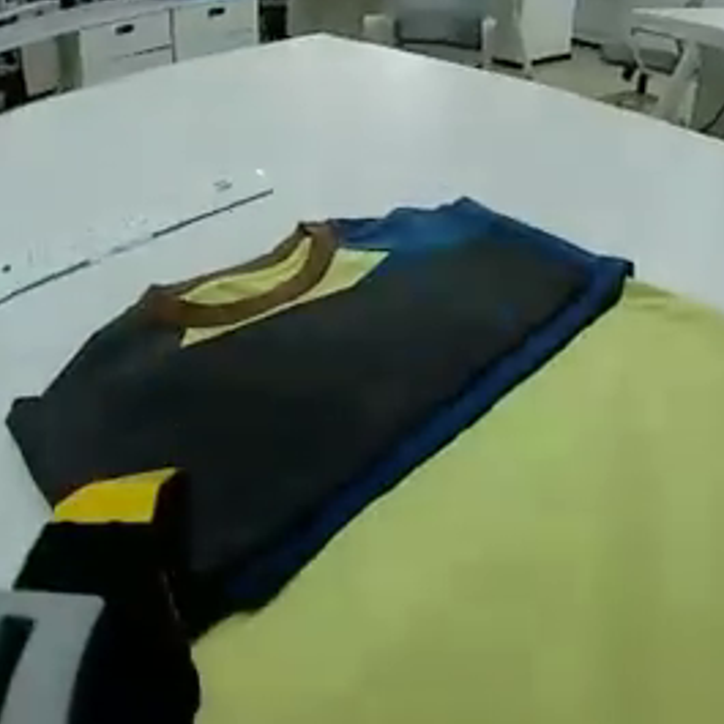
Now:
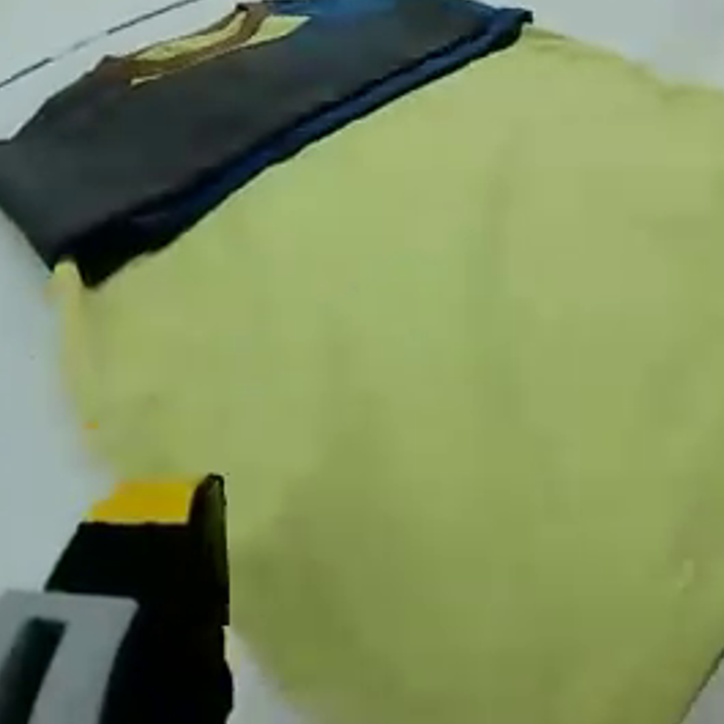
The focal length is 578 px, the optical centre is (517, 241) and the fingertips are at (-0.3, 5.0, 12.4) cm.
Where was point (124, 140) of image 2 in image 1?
[186, 434]
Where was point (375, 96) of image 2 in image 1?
[481, 396]
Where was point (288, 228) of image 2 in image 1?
[405, 601]
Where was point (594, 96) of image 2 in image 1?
[706, 382]
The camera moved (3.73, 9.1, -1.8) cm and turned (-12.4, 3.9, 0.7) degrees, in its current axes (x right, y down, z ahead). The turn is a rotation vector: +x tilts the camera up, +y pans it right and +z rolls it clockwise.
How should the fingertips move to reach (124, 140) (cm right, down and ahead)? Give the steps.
Match in image 1: (186, 434)
Lens distortion: too large to triangulate
Estimated depth ≈ 24.1 cm
Right of the camera ≈ -20.0 cm
Down from the camera ≈ -5.1 cm
From the fingertips = (right, down, depth) - fingertips = (-20.0, -5.1, 24.1) - (-0.3, 5.0, 12.4) = (-19.7, -10.1, 11.7) cm
Between the fingers? no
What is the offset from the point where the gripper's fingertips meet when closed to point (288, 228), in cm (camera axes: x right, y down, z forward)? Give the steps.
Match in image 1: (405, 601)
Lens distortion: too large to triangulate
Estimated depth ≈ 20.8 cm
Right of the camera ≈ -8.8 cm
Down from the camera ≈ -0.5 cm
From the fingertips = (right, down, depth) - fingertips = (-8.8, -0.5, 20.8) - (-0.3, 5.0, 12.4) = (-8.5, -5.5, 8.4) cm
Between the fingers? no
